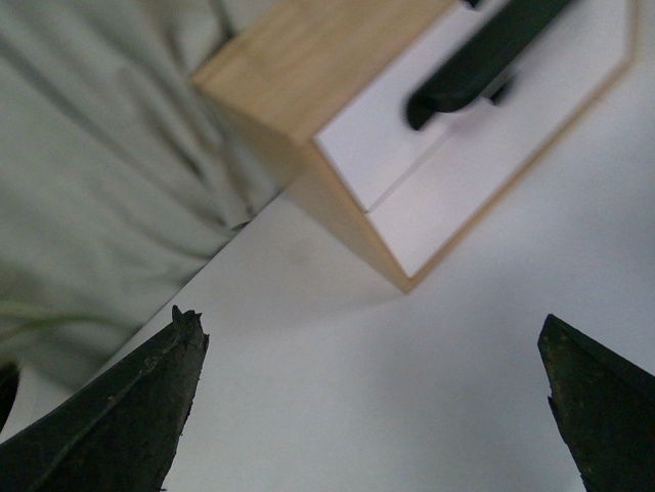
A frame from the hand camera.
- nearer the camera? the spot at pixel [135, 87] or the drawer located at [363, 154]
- The drawer located at [363, 154]
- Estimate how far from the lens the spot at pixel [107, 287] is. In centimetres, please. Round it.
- About 51 centimetres
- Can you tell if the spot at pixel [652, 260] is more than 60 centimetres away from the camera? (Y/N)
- N
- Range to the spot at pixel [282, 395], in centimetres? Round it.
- About 40 centimetres
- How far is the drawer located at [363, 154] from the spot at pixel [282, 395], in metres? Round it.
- About 0.25 metres
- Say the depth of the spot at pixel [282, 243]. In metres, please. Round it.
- About 0.53 metres
